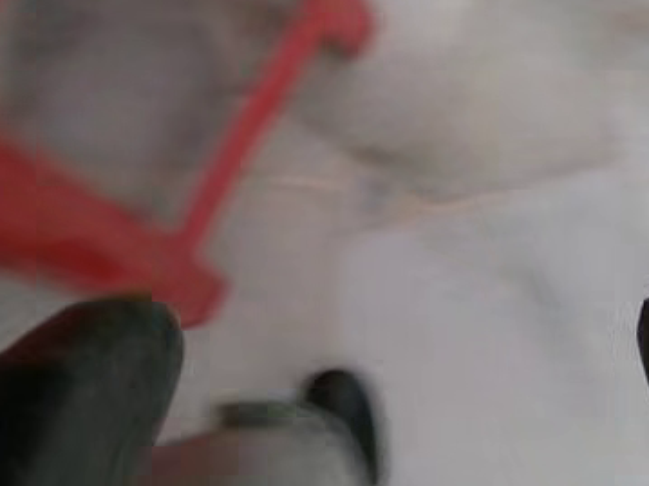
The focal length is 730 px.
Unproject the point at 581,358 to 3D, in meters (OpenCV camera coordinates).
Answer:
(0.222, 0.101, 0.608)

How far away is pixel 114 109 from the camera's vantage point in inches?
31.84

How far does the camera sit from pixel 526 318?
616mm

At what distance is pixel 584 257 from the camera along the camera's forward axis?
616 millimetres

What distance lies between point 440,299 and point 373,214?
3.77 inches

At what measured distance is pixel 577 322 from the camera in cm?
61.1

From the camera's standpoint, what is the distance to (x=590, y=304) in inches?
24.07

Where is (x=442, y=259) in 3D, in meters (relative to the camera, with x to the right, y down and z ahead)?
(0.103, 0.015, 0.629)

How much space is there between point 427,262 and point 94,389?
56.5 cm

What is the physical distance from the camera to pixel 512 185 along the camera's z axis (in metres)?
0.629

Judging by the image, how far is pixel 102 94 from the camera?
0.821m

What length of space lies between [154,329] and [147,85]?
745 millimetres

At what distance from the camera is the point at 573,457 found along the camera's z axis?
0.601m

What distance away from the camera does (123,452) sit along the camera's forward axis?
3.38 inches

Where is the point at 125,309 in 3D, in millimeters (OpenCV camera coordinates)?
(-25, 9, 94)
